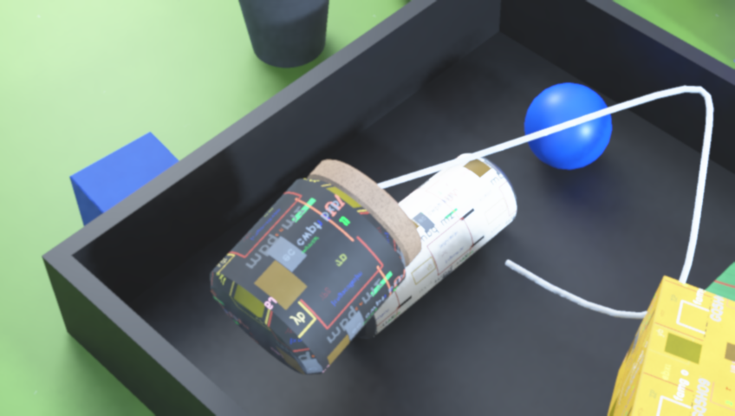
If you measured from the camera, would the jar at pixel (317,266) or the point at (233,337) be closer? The jar at pixel (317,266), I think.
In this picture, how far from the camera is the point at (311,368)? Approximately 714 millimeters.
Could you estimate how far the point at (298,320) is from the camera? Somewhere near 693 millimeters.
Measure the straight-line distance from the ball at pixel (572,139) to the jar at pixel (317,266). It's about 239 millimeters.
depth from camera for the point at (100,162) Depth: 844 millimeters.
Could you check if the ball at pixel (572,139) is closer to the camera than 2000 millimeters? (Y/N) Y.
